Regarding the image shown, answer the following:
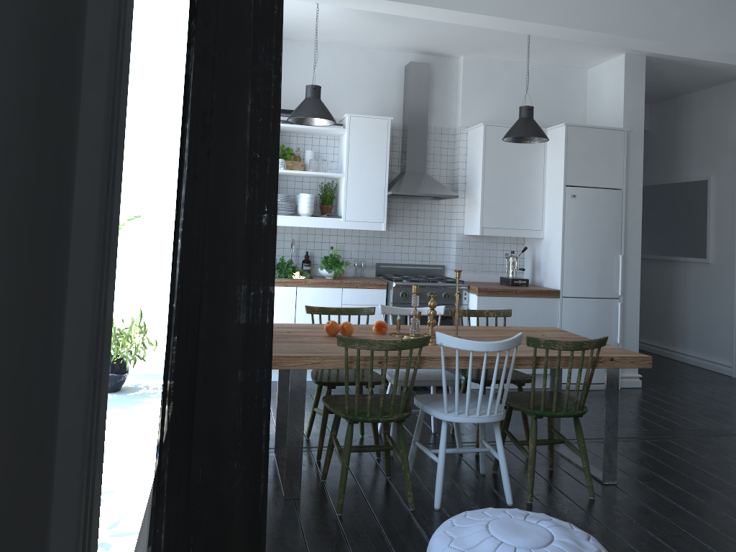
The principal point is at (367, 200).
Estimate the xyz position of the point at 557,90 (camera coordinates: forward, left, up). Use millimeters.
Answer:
(6463, -1934, 1127)

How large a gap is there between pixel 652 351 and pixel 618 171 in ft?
10.1

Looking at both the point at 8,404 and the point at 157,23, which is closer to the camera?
the point at 8,404

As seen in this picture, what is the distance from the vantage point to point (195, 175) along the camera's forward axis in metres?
0.28

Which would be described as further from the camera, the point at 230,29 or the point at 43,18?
the point at 43,18

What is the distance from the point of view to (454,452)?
327cm

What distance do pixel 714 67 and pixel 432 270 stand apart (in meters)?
3.44

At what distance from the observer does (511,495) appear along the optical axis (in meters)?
3.11

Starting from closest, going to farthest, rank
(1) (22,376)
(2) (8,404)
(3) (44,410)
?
(2) (8,404) → (1) (22,376) → (3) (44,410)

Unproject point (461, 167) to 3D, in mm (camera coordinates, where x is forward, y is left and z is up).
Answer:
(6195, -911, 320)

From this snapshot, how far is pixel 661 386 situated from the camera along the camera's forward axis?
19.4ft

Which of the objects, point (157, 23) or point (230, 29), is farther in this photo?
point (157, 23)

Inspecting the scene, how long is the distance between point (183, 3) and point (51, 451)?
6.53 ft

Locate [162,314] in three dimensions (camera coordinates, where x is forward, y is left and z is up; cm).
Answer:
(225, 73, -40)

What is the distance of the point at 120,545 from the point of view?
105 centimetres

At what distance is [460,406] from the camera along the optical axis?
10.6 feet

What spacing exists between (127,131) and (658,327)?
7.18 m

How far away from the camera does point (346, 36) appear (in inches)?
229

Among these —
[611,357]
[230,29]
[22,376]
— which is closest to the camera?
[230,29]

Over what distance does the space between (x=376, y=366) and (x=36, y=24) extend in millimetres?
2734

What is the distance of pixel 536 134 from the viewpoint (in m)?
5.11

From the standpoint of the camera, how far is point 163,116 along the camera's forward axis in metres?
2.27

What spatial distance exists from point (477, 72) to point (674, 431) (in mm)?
3579
